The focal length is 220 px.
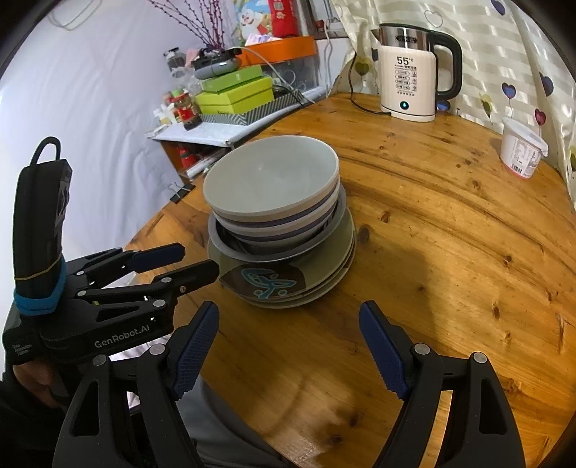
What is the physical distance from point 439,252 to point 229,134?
53.4cm

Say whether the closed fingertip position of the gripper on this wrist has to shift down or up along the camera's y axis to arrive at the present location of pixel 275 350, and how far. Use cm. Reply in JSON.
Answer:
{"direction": "down", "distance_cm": 5.7}

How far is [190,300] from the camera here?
0.752ft

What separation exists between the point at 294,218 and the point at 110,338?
133mm

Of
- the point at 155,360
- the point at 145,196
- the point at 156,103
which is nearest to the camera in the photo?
the point at 155,360

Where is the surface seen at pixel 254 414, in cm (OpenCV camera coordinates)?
(-2.8, 14.3, 14.5)

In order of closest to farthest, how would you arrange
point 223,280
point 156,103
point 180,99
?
point 223,280, point 180,99, point 156,103

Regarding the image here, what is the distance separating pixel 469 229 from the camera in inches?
7.94

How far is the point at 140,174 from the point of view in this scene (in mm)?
931

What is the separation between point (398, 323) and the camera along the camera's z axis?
16.8cm

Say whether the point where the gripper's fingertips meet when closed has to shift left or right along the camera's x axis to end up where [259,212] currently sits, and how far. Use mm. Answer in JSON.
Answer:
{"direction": "left", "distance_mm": 19}

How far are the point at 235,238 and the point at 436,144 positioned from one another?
40.0cm

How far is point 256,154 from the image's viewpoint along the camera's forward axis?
202 mm

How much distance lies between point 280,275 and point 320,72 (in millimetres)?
819

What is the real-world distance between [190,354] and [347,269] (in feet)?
0.51

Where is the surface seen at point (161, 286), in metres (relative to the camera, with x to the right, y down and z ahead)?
(-0.077, 0.026, 0.119)

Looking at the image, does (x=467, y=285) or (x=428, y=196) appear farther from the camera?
(x=428, y=196)

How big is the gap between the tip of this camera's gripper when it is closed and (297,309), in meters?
0.07

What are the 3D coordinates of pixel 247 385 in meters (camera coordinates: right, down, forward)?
(-0.035, 0.123, 0.162)

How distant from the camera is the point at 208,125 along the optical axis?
621 mm

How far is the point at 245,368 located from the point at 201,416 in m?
0.08

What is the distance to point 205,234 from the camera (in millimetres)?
291

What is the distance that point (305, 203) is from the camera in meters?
0.14

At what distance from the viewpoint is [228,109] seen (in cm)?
52.7

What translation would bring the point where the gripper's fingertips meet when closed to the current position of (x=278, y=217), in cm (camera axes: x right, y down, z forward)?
(-0.7, -5.4, 1.3)

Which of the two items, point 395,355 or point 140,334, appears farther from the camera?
point 140,334

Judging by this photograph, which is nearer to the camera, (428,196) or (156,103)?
(428,196)
